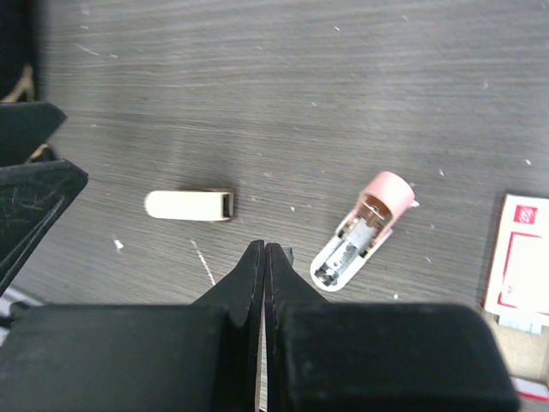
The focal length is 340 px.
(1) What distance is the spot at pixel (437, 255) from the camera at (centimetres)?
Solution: roughly 21.5 cm
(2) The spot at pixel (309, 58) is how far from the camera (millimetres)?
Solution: roughly 244 mm
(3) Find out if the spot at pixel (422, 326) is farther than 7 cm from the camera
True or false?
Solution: false
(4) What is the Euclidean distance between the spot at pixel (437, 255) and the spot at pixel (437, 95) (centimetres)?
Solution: roughly 10.1 cm
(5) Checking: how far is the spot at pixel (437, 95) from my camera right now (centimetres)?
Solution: roughly 20.9 cm
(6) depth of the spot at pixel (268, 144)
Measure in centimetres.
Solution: roughly 26.3 cm
